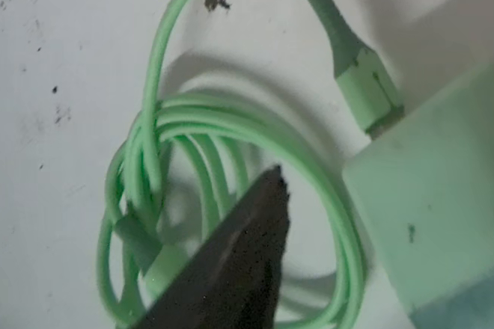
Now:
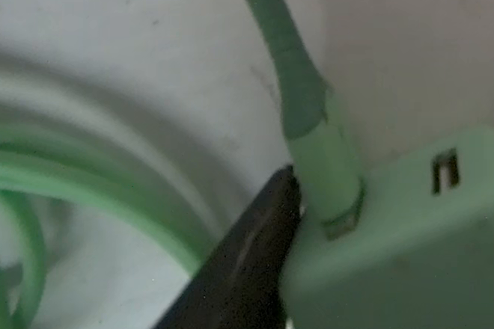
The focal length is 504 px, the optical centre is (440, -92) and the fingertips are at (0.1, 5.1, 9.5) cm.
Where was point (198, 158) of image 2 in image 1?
[317, 118]
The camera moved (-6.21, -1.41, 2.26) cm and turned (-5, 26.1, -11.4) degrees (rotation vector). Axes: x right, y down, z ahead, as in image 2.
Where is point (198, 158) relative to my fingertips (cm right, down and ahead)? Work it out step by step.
In image 1: (317, 118)
Lens distortion: small
Corrected for the turn = (317, 118) rotated by (5, -26.1, 11.4) degrees = (-18, 57)
Disparity in x = -18 − 198 = -216 px
Pixels from centre = -18 − 440 = -458 px
Depth = (focal length × move right − pixels from centre × move ahead) / disparity = (504 × (-6.21) − (-458) × 2.26) / (-216) = (-3129.84 − (-1035.08)) / (-216) = -2094.76 / (-216) = 9.7 cm
Right of the camera ≈ -4.7 cm
Down from the camera ≈ 4.5 cm
From the fingertips = (right, down, depth) − fingertips = (-4.7, 4.5, 9.7) − (0.1, 5.1, 9.5) = (-4.8, -0.6, 0.2) cm
Would the fingertips close on that exact spot? maybe
